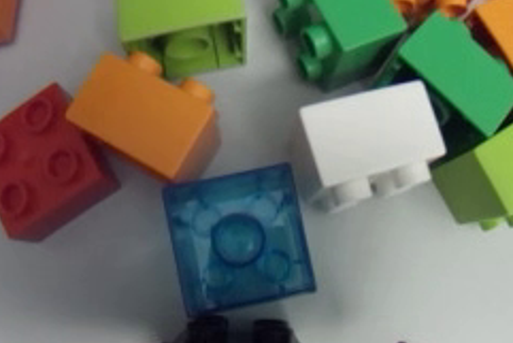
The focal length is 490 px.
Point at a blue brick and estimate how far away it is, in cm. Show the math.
Location: (239, 246)
Edges: (225, 175), (251, 304)
Size in the image = sqrt((251 - 225)**2 + (304 - 175)**2) = 132 px
Real size ~ 3.1 cm
Distance = focal length * real size / size in the image = 490 * 3.1 / 132 = 11.5 cm
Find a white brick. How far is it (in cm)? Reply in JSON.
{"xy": [367, 141], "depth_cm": 10.9}
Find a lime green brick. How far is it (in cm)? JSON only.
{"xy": [177, 3], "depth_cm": 10.7}
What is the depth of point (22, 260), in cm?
13.0
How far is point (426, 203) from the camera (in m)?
0.141
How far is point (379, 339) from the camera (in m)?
0.137
